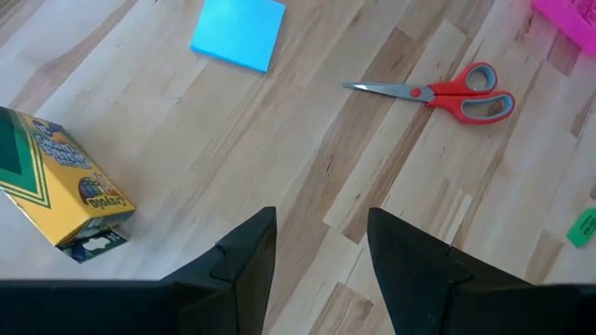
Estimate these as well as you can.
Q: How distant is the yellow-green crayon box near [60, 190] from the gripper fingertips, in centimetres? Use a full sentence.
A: The gap from the gripper tips to the yellow-green crayon box near [60, 190] is around 18.6 cm.
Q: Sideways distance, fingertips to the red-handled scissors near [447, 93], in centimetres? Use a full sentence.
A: Taken left-right from the claw, the red-handled scissors near [447, 93] is located 15.5 cm right.
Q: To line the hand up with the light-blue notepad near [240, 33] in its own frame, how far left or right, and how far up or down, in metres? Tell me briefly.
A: Move the gripper 0.071 m left and 0.081 m up.
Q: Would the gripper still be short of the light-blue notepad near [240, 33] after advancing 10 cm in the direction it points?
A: Yes
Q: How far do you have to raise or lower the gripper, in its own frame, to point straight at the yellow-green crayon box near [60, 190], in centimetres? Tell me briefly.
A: Move the gripper 2.3 cm down.
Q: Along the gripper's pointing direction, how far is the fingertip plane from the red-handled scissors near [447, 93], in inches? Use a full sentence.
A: In the pointing direction, the distance still to close between the jaws and the red-handled scissors near [447, 93] is 9.9 in.
